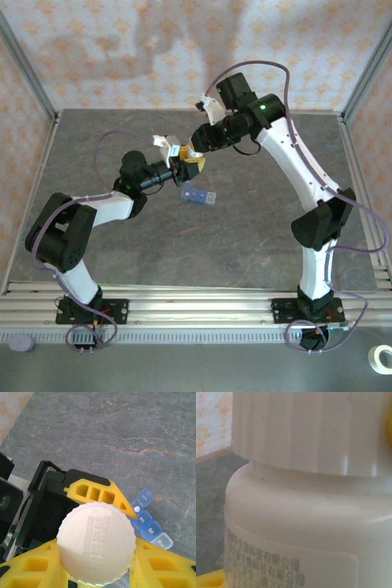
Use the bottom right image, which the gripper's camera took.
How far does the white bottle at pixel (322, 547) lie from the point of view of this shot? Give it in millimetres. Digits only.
50
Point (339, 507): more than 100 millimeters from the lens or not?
no
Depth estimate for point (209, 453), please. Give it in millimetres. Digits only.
685
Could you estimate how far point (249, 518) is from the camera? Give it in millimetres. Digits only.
56
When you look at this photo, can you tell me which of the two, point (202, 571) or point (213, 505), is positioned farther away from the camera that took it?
point (213, 505)
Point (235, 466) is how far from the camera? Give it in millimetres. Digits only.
653
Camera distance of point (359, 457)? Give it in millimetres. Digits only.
48
